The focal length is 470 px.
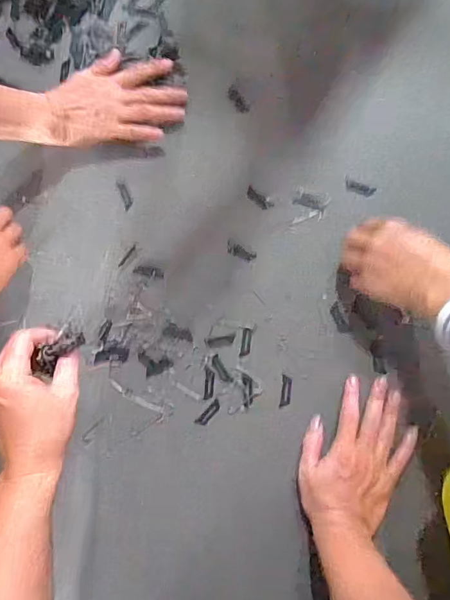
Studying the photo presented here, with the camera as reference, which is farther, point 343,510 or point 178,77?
point 178,77

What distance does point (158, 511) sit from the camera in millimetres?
520

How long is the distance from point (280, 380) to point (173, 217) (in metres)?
0.222

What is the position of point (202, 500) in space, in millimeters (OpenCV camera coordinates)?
(-24, 214, 517)

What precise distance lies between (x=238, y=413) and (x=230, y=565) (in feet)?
0.496

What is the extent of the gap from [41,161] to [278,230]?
29.8 cm

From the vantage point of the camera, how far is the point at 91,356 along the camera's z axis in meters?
0.538

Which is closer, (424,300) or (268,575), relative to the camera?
(424,300)

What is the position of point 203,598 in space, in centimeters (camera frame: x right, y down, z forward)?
(-2.2, 30.4, 49.9)

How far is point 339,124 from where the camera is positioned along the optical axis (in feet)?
1.770

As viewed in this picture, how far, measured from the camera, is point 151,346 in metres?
0.539

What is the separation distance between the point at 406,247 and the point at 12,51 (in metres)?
0.536

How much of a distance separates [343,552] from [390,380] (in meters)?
0.175

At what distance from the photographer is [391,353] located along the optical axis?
0.517 meters

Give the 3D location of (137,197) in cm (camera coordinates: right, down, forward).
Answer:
(-10.3, -12.2, 55.3)

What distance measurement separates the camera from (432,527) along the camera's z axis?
0.505 m

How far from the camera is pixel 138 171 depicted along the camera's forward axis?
55.6 cm

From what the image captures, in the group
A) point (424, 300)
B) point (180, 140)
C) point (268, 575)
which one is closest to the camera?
point (424, 300)

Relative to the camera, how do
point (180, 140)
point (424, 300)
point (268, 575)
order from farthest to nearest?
point (180, 140), point (268, 575), point (424, 300)

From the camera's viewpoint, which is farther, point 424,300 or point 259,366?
point 259,366

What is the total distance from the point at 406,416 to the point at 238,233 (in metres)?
0.265

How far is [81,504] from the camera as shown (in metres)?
0.525

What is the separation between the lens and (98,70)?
0.548 m
